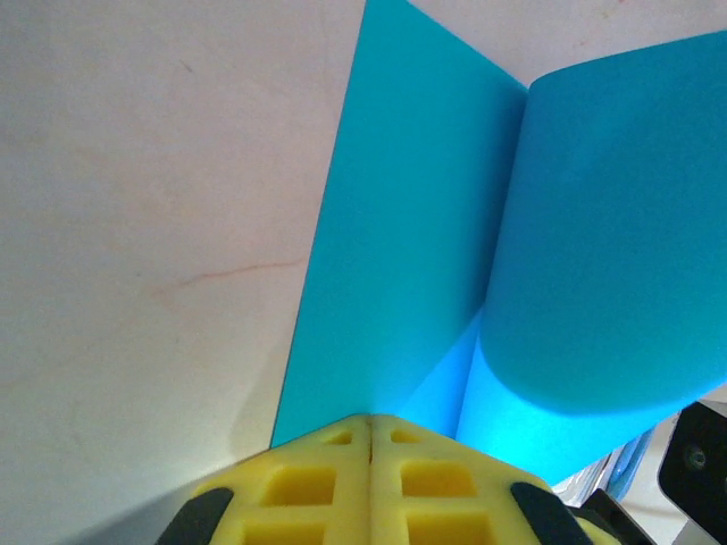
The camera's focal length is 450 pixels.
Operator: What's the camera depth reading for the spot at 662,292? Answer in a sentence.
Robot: That's 6.9 cm.
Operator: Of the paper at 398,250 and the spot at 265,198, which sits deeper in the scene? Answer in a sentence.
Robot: The farther one is the paper at 398,250.
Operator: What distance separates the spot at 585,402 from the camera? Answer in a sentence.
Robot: The camera is 8.1 cm from the spot at 585,402.
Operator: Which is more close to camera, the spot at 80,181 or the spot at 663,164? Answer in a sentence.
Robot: The spot at 80,181 is nearer the lens.
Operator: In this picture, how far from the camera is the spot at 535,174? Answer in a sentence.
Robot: I'd say 8.3 cm.
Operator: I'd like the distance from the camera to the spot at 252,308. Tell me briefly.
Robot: Maybe 6.4 cm.
